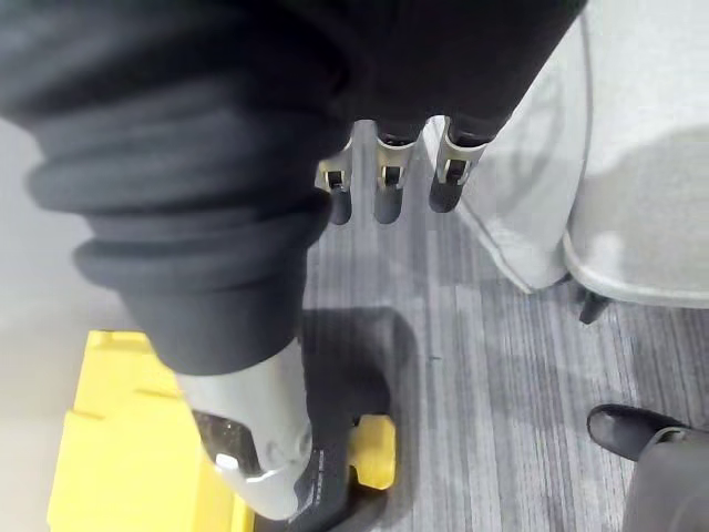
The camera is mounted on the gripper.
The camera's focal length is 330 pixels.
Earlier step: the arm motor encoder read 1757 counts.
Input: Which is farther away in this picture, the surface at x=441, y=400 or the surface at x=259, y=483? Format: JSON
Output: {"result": "surface at x=441, y=400"}
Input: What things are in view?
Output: A dark-sleeved robot arm, gripper fingers, a yellow object, pale upholstered seating, a dark shoe and a grey striped floor.
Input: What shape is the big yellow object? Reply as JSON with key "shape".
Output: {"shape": "boxy"}
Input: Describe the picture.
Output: A robot arm in a dark sleeve reaches down over a grey striped floor, with a yellow boxy object on the left and pale seating on the right.
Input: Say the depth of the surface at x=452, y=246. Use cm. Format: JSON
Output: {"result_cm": 66.9}
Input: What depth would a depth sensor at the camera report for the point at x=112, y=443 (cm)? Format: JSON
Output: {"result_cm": 38.1}
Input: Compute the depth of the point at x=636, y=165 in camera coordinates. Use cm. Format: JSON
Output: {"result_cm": 21.3}
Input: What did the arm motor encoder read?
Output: 1757 counts
